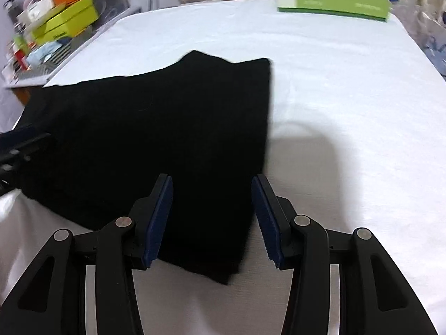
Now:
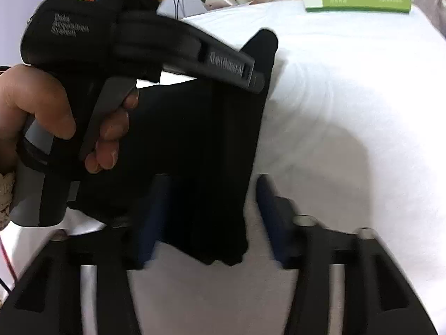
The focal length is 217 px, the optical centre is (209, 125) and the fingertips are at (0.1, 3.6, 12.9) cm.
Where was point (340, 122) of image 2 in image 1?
[301, 121]
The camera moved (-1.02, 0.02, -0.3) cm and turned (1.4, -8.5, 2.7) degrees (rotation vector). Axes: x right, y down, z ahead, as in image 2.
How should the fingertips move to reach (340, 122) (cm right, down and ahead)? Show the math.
Same point in image 1: (301, 121)
Lens distortion: too large to triangulate
Depth by eye ~ 17.1 cm
Right of the camera ~ 11.8 cm
Down from the camera ~ -0.3 cm
Offset = (right, down, depth) - fingertips = (11.8, -0.3, 17.1) - (0.1, 3.6, 12.9) = (11.7, -3.9, 4.2) cm
Between the fingers? no
